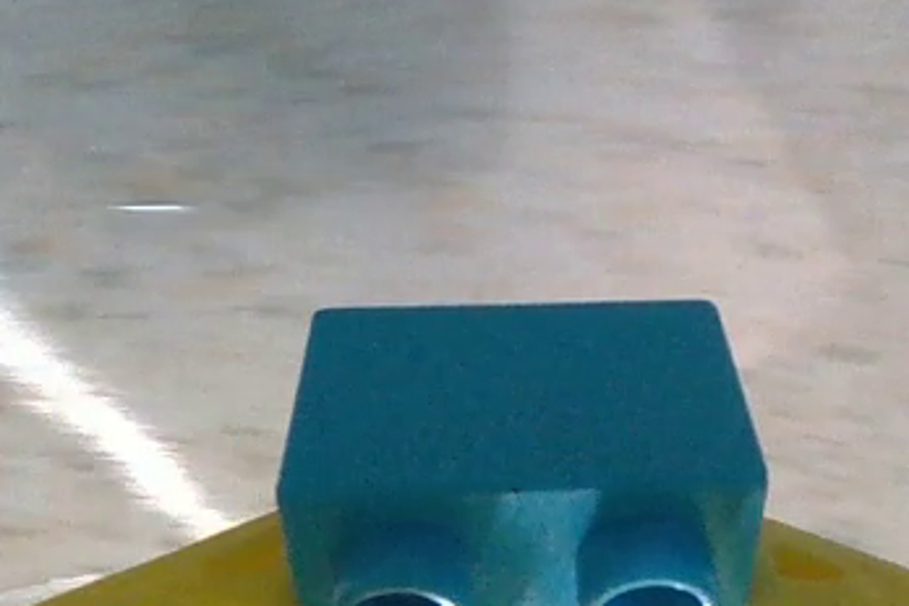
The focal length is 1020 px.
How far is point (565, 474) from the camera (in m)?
0.068
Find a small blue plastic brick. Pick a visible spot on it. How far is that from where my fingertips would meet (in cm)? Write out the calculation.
Where the fingertips would meet: at (525, 568), depth ~ 9.3 cm
Small blue plastic brick: at (526, 484), depth ~ 6.7 cm
Forward = object depth - fingertip depth = 6.7 - 9.3 = -2.6 cm
Right of the fingertips ~ 0.0 cm
Down from the fingertips ~ -1.5 cm
Straight-line distance = sqrt(forward**2 + right**2 + down**2) = sqrt((-2.6)**2 + 0.0**2 + (-1.5)**2) = 3.0 cm
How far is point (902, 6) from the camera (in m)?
0.133
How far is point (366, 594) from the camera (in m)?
0.067
